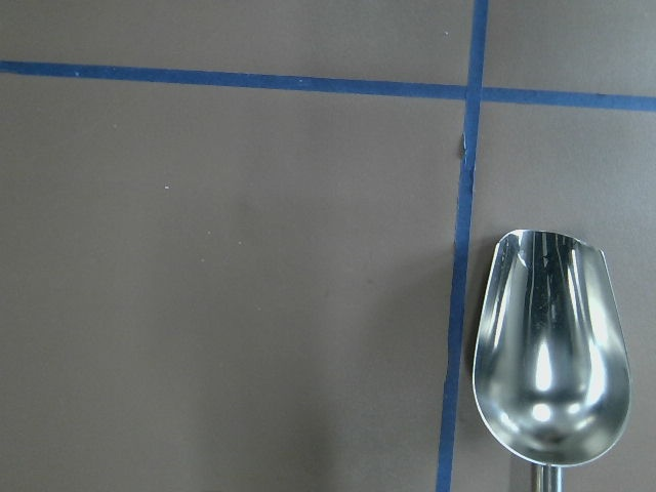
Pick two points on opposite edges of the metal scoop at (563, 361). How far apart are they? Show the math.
Real size ~ 9.7 cm
Endpoints: (475, 361), (627, 361)
Size in the image = 627 - 475 = 152 px
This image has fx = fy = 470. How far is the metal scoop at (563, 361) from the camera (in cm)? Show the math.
Depth = focal length * real size / size in the image = 470 * 9.7 / 152 = 30.0 cm
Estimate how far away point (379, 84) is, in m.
0.337
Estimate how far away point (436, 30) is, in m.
0.335
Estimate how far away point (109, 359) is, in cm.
34.8
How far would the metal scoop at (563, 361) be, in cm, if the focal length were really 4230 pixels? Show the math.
Depth = focal length * real size / size in the image = 4230 * 9.7 / 152 = 269.9 cm
